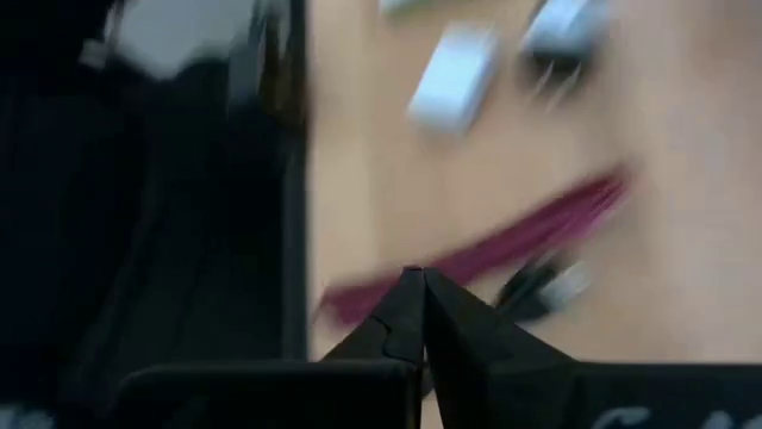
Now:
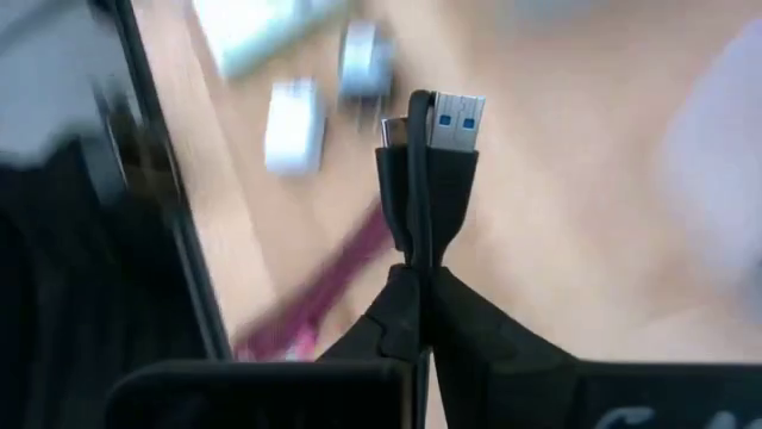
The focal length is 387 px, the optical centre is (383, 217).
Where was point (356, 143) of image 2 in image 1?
[524, 112]
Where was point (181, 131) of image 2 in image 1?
[319, 59]
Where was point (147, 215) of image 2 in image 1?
[264, 136]
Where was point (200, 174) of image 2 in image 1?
[328, 109]
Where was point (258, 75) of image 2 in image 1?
[421, 11]
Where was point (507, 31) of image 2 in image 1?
out of view
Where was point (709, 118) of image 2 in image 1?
out of view
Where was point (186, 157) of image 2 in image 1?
[317, 88]
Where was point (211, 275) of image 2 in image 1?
[311, 221]
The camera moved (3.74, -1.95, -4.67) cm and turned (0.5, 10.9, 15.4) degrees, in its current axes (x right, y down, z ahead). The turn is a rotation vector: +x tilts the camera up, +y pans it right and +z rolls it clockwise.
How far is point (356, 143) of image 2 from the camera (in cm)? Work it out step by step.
Match in image 1: (524, 112)
Lens distortion: small
Corrected for the turn = (524, 112) rotated by (-0.5, -10.9, -15.4) degrees = (415, 97)
Shift in x = 415 - 356 = 59 px
Pixels from centre = 415 - 383 = 32 px
Depth = (focal length * move right - pixels from centre * move ahead) / shift = (387 * 3.74 - 32 * (-4.67)) / 59 = (1447.38 - (-149.44)) / 59 = 1596.82 / 59 = 27.1 cm
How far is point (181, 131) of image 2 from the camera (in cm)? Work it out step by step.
Match in image 1: (319, 59)
Lens distortion: small
Corrected for the turn = (319, 59) rotated by (-0.5, -10.9, -15.4) degrees = (198, 87)
Shift in y = 87 - 131 = -44 px
Pixels from centre = 87 - 217 = -130 px
Depth = (focal length * move down - pixels from centre * move ahead) / shift = (387 * (-1.95) - (-130) * (-4.67)) / (-44) = (-754.65 - 607.1) / (-44) = -1361.75 / (-44) = 30.9 cm
